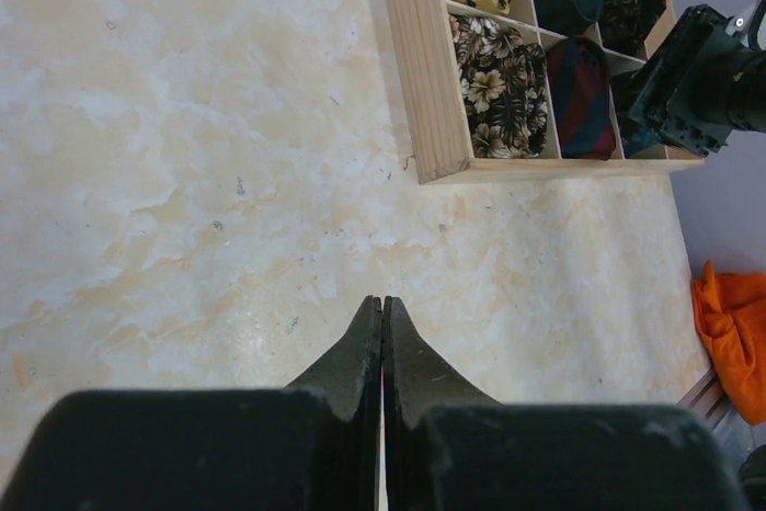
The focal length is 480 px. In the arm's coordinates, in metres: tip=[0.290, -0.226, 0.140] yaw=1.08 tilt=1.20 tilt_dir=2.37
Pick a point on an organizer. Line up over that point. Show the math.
Organizer: pixel (421, 9)
Spot straight below the gripper: (241, 331)
Error right in the picture ≈ 0.095 m
Error up in the picture ≈ 0.220 m
Picture right, in the arm's axes = (cos(yaw), sin(yaw)) = (cos(1.08), sin(1.08)) = (0.471, 0.882)
Picture up, in the arm's axes = (-sin(yaw), cos(yaw)) = (-0.882, 0.471)
Move = error right × picture right + error up × picture up = 0.095 × (0.471, 0.882) + 0.220 × (-0.882, 0.471) = (-0.149, 0.187) m
Goal = tip + move = (0.290, -0.226) + (-0.149, 0.187) = (0.141, -0.039) m
Length of the move = √((-0.149)² + 0.187²) = 0.239 m
Lined up before moving (within 0.02 m)? 0.239 ≥ 0.02, so no
